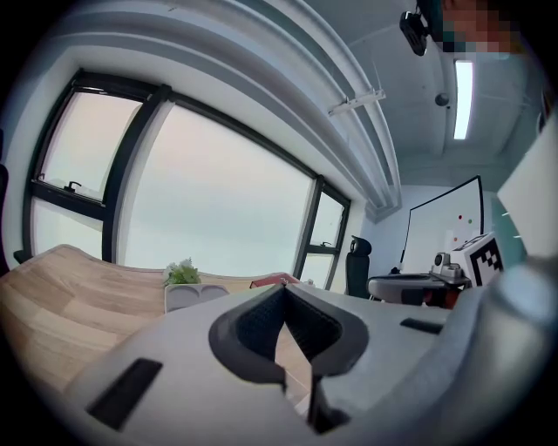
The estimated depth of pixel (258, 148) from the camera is 1030 mm.
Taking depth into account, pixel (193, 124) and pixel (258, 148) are 544 mm apart.
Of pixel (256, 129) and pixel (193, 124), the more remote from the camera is pixel (256, 129).
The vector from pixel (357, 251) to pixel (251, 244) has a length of 883 mm.
